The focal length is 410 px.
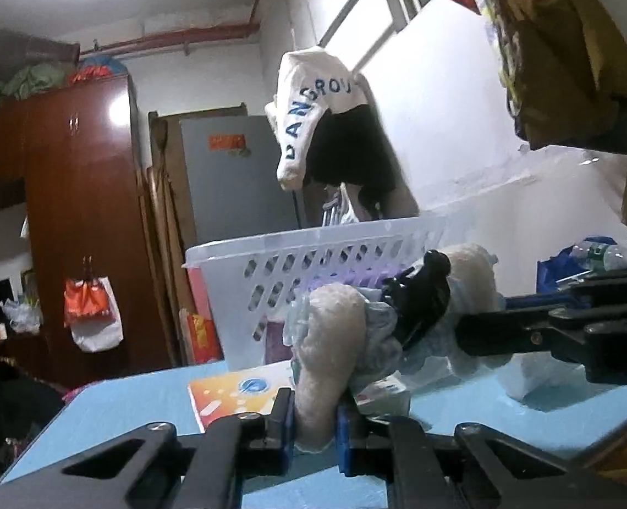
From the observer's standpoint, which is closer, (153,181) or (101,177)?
(101,177)

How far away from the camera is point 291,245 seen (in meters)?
0.34

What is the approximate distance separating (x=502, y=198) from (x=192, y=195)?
7.081 ft

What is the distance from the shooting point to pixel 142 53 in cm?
286.0

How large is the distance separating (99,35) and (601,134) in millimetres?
3412

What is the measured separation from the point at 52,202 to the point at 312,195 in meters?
1.75

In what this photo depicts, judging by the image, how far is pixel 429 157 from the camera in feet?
4.40

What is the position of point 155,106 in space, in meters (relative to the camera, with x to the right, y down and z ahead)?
(-1.217, -1.181, 2.910)

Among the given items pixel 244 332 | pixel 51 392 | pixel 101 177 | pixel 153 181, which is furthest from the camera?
pixel 153 181

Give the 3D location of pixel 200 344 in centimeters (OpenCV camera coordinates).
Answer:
(-72.5, 56.8, 252.4)

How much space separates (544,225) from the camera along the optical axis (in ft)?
2.97

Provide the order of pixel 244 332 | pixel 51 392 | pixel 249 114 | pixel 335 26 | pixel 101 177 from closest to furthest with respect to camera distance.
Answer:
pixel 244 332
pixel 51 392
pixel 335 26
pixel 101 177
pixel 249 114

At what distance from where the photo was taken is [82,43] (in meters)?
2.60

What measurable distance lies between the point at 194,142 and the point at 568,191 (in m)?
2.48

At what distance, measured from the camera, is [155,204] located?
2.69m

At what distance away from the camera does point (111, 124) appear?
230.9 cm

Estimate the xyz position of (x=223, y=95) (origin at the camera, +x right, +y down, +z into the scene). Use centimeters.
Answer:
(-70.4, -127.8, 305.5)

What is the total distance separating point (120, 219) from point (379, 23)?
1.80 meters

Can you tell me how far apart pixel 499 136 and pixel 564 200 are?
0.893 ft

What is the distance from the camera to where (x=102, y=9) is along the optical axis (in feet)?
8.05

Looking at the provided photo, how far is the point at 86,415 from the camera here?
0.31 m

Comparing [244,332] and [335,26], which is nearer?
[244,332]

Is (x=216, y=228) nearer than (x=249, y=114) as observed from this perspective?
Yes
